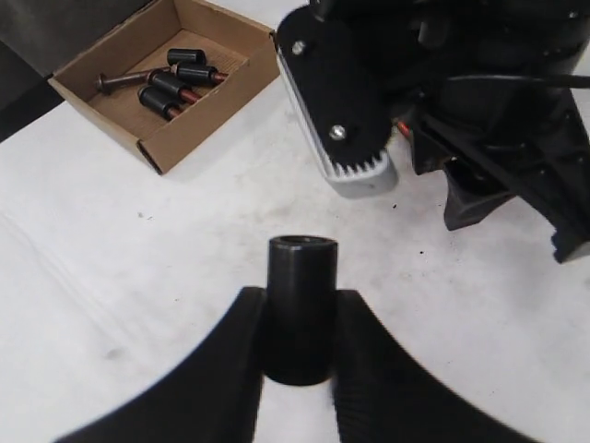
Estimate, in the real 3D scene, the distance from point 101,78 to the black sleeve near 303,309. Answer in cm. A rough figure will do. The distance is about 40 centimetres.
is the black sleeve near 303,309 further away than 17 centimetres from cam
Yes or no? No
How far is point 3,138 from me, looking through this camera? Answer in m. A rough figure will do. The camera is 0.44 metres from point 3,138.
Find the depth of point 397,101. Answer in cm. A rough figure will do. It's roughly 17 centimetres from the lens.
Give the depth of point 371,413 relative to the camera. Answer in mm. That's 70 millimetres.
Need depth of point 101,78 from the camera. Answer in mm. It's roughly 437 millimetres from the lens.
